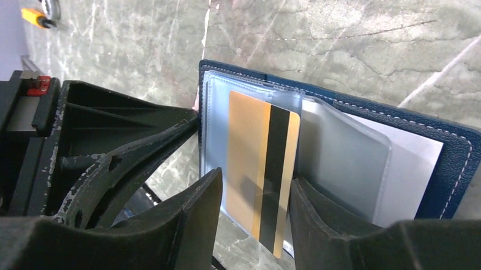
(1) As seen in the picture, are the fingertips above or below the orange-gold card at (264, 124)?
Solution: below
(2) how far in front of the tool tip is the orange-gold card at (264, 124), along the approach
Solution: 0.013 meters
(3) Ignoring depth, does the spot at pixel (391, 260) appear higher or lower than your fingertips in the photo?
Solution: lower
